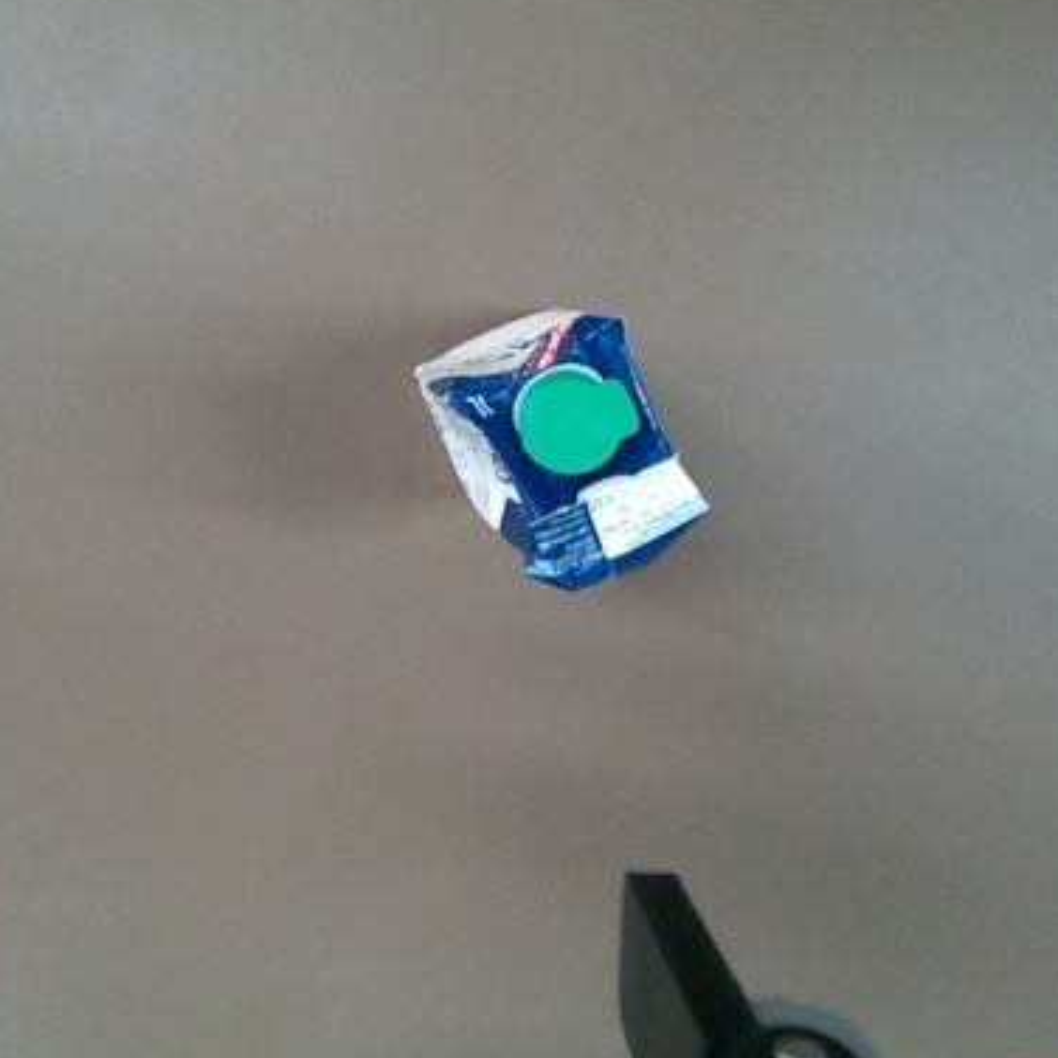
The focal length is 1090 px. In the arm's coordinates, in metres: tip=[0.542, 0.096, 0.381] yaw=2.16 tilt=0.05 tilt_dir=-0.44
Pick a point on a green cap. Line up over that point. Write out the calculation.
Green cap: at (575, 415)
Spot straight below the gripper: (385, 515)
Error right in the image ~ 0.066 m
Error up in the image ~ 0.061 m
Image right, in the arm's axes = (cos(yaw), sin(yaw)) = (cos(2.16), sin(2.16)) = (-0.556, 0.831)
Image up, in the arm's axes = (-sin(yaw), cos(yaw)) = (-0.831, -0.556)
Move = error right * image right + error up * image up = 0.066 * (-0.556, 0.831) + 0.061 * (-0.831, -0.556) = (-0.087, 0.021) m
Target = tip + move = (0.542, 0.096) + (-0.087, 0.021) = (0.455, 0.117) m
Length of the move = sqrt((-0.087)**2 + 0.021**2) = 0.089 m
Lined up before the move (within 0.02 m)? 0.089 >= 0.02, so no
